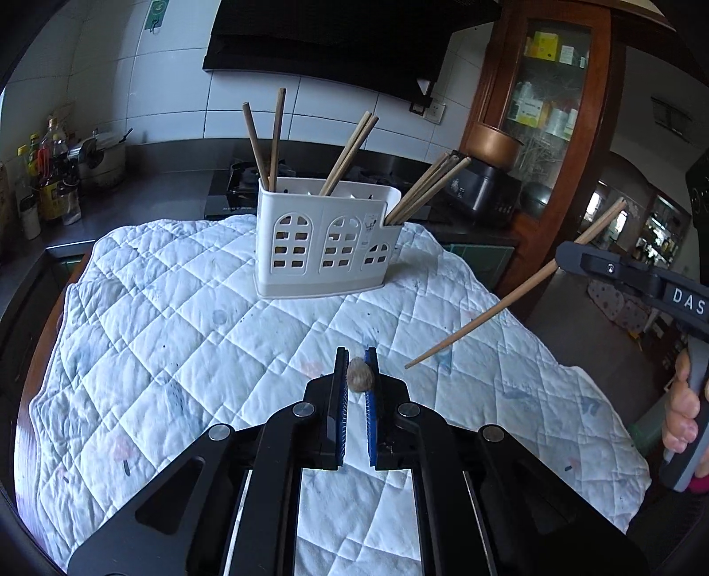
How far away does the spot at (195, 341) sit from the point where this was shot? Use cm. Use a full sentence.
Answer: The distance from the camera to the spot at (195, 341) is 25.7 cm.
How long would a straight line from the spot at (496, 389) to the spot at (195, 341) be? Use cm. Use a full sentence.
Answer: The distance separating the spot at (496, 389) and the spot at (195, 341) is roughly 36.4 cm.
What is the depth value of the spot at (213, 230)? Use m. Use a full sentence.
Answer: The spot at (213, 230) has a depth from the camera of 0.447 m.
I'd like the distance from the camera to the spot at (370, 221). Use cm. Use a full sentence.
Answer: From the lens, the spot at (370, 221) is about 33.0 cm away.
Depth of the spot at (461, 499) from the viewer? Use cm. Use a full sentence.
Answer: From the lens, the spot at (461, 499) is about 4.3 cm away.
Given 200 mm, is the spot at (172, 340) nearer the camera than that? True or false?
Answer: false
